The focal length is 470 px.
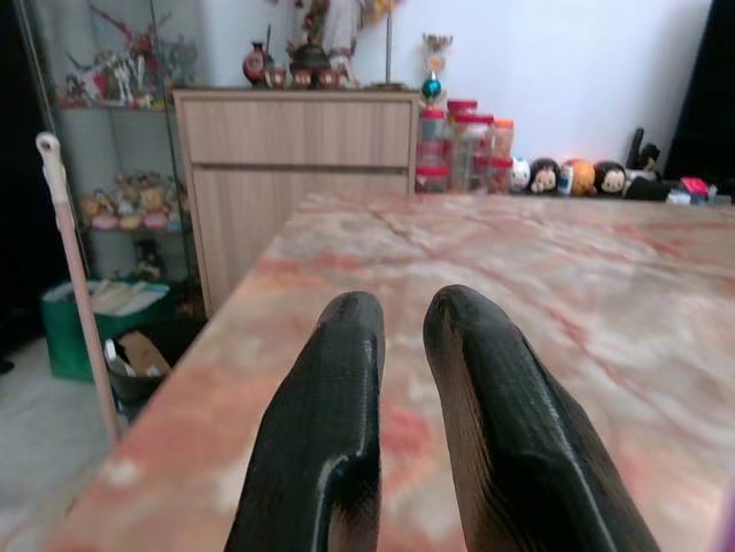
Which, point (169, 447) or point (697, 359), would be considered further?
point (697, 359)

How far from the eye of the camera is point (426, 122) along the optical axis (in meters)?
1.353

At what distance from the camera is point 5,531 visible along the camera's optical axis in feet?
3.227

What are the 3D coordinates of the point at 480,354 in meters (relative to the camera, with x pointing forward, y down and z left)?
(0.073, 0.013, -0.017)

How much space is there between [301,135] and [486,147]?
62.0 cm

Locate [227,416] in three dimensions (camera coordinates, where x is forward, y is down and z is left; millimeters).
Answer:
(288, 88, 89)

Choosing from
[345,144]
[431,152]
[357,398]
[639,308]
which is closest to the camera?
[357,398]

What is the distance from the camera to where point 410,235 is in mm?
630

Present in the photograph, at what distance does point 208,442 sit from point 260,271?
0.256 meters

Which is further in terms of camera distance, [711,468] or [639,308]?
[639,308]

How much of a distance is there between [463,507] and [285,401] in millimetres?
34

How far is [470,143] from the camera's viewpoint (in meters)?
1.432

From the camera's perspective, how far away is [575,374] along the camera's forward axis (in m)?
0.337

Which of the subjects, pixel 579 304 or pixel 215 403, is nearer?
pixel 215 403

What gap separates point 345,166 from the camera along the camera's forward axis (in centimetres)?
113.2

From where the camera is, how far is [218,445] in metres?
0.265

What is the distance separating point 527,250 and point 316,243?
265mm

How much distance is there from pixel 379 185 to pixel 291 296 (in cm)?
74.1

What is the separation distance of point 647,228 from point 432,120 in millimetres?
772

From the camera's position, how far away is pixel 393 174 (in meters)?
1.132

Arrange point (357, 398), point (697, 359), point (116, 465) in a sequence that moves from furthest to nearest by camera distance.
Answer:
point (697, 359) → point (116, 465) → point (357, 398)

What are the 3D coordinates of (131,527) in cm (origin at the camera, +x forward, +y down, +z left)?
(21.6, 11.7, 11.2)

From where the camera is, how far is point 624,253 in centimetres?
58.6
